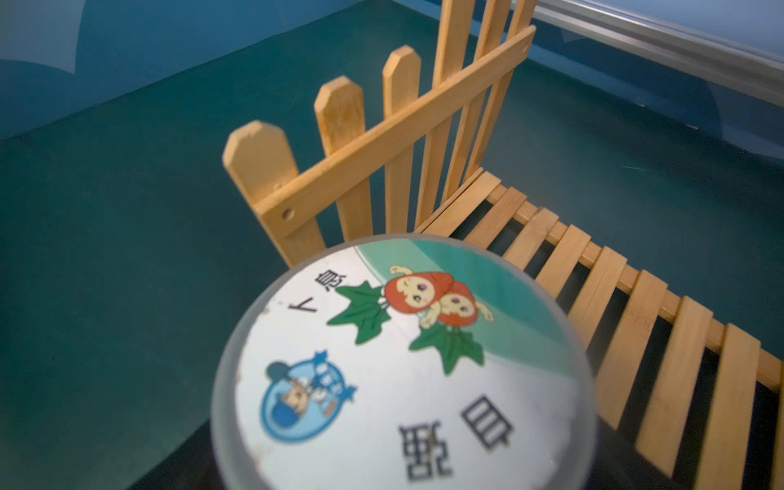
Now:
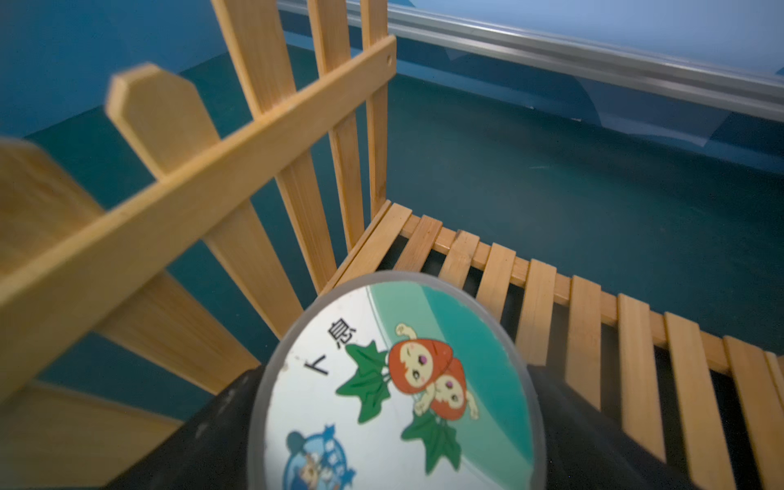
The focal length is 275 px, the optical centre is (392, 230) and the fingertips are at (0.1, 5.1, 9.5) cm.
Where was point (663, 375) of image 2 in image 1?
[706, 372]
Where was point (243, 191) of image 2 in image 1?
[414, 137]
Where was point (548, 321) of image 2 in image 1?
[606, 301]
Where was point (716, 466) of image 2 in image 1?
[729, 458]
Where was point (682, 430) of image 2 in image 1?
[708, 415]
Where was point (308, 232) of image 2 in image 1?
[430, 178]
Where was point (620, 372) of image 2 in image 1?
[663, 358]
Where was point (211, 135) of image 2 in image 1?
[415, 94]
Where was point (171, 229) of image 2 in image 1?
[384, 151]
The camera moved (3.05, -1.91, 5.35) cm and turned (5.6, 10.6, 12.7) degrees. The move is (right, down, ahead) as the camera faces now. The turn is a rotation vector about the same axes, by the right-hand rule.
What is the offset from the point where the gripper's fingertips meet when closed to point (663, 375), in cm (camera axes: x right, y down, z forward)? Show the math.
In image 1: (706, 372)
Lens distortion: small
Without the rotation = (706, 372) rotated by (-5.6, -10.6, -12.7) degrees = (639, 320)
Shift in y = 320 - 375 = -55 px
Pixels from centre = 320 - 230 = 90 px
Depth = (focal length * move down - pixels from centre * move ahead) / shift = (275 * (-1.91) - 90 * 5.35) / (-55) = (-525.25 - 481.5) / (-55) = -1006.75 / (-55) = 18.3 cm
Right of the camera ~ 18.0 cm
Down from the camera ~ 9.1 cm
From the fingertips = (right, down, depth) - fingertips = (18.0, 9.1, 18.3) - (0.1, 5.1, 9.5) = (17.9, 4.0, 8.8) cm
Would closing now pinch that exact spot? no
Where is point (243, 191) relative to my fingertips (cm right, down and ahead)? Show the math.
In image 1: (414, 137)
Lens distortion: small
Without the rotation = (414, 137) rotated by (-5.6, -10.6, -12.7) degrees = (346, 168)
Shift in x = 346 - 243 = 103 px
Pixels from centre = 346 - 392 = -46 px
Depth = (focal length * move right - pixels from centre * move ahead) / shift = (275 * 3.05 - (-46) * 5.35) / 103 = (838.75 - (-246.1)) / 103 = 1084.85 / 103 = 10.5 cm
Right of the camera = (x - centre x) * depth / focal length = (243 - 392) * 10.5 / 275 = -5.7 cm
Down from the camera = (y - centre y) * depth / focal length = (191 - 230) * 10.5 / 275 = -1.5 cm
From the fingertips = (right, down, depth) - fingertips = (-5.7, -1.5, 10.5) - (0.1, 5.1, 9.5) = (-5.8, -6.6, 1.0) cm
Would closing now pinch that exact spot? no
